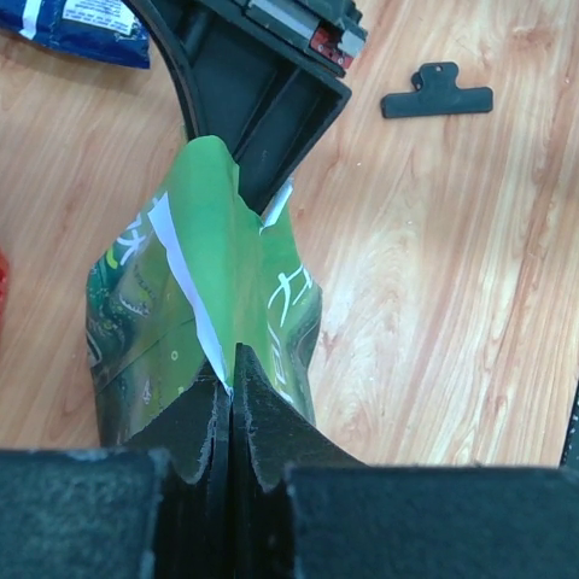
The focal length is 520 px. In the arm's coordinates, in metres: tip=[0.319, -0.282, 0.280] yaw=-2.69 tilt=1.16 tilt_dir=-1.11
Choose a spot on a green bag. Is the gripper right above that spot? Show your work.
Green bag: at (203, 288)
Going straight down, the gripper lands at: (231, 355)
Error right in the picture ~ -0.006 m
Error up in the picture ~ 0.012 m
Picture right, in the arm's axes = (cos(yaw), sin(yaw)) = (cos(-2.69), sin(-2.69)) = (-0.900, -0.436)
Picture up, in the arm's axes = (-sin(yaw), cos(yaw)) = (0.436, -0.900)
Move = error right * picture right + error up * picture up = -0.006 * (-0.900, -0.436) + 0.012 * (0.436, -0.900) = (0.011, -0.008) m
New position = tip + move = (0.319, -0.282) + (0.011, -0.008) = (0.330, -0.290) m
Distance to move = sqrt(0.011**2 + (-0.008)**2) = 0.014 m
Lined up (within 0.02 m)? 0.014 < 0.02, so yes
